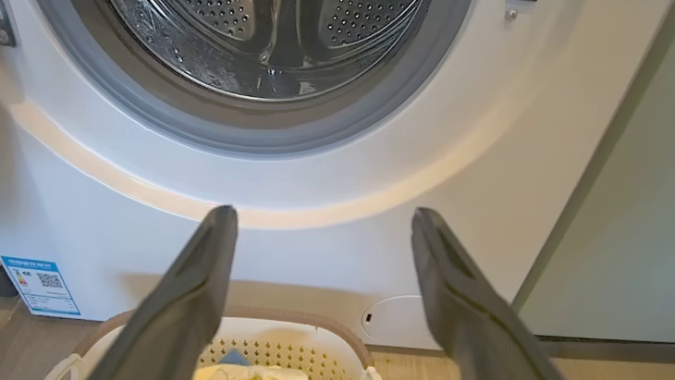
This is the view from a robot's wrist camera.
1. The spot at pixel (x=587, y=245) or the spot at pixel (x=28, y=89): which one is nearer the camera?
(A) the spot at pixel (x=28, y=89) (B) the spot at pixel (x=587, y=245)
(A) the spot at pixel (x=28, y=89)
2. From where this photo was taken, how far away is the spot at pixel (x=641, y=10)?
(A) 21.4 inches (B) 11.8 inches (C) 6.5 inches
(B) 11.8 inches
3. depth from camera for the spot at pixel (x=403, y=74)
(A) 14.0 inches (B) 9.6 inches
(A) 14.0 inches
4. The spot at pixel (x=533, y=197) — depth?
(A) 7.6 inches (B) 35.6 inches (C) 16.5 inches (D) 3.5 inches
(C) 16.5 inches
5. what is distance between the spot at pixel (x=587, y=245) and the spot at pixel (x=403, y=74)
(A) 10.4 inches (B) 17.8 inches
(A) 10.4 inches
6. Please tell me the depth of the spot at pixel (x=600, y=127) as seen from the camera.
(A) 9.9 inches (B) 14.4 inches
(B) 14.4 inches
7. Report the depth value at the spot at pixel (x=448, y=191).
(A) 11.7 inches (B) 16.3 inches
(B) 16.3 inches
